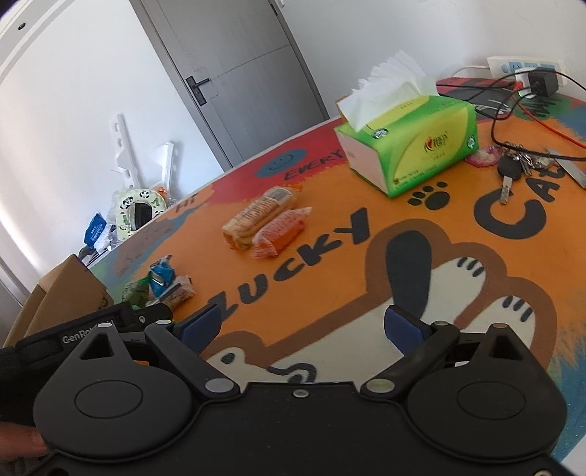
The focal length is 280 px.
Operator: Which direction, left or right from the camera's perspective, does the power strip travel if someone pushes it directly away from the pink-orange packet at [279, 232]?
Robot: right
Operator: If a robot wrongly reported which side of the power strip the pink-orange packet at [279, 232] is on, what did it report, left or right?
Robot: right
